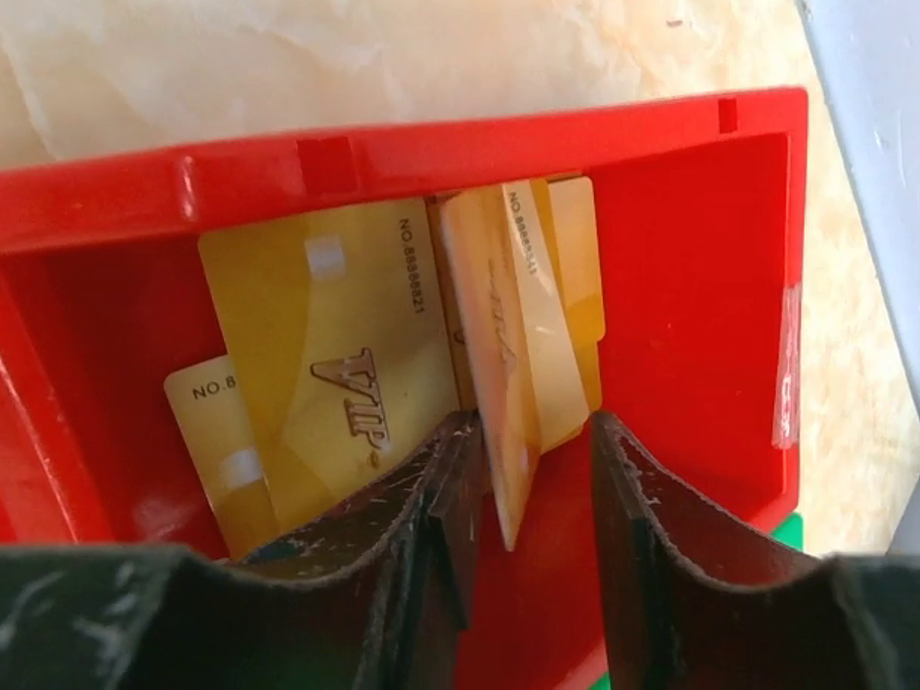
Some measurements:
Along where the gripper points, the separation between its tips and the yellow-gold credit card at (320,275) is 29 mm.
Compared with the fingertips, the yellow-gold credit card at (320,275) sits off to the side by 50 mm left.
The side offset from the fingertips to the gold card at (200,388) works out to 74 mm left.
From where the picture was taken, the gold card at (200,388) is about 145 mm away.
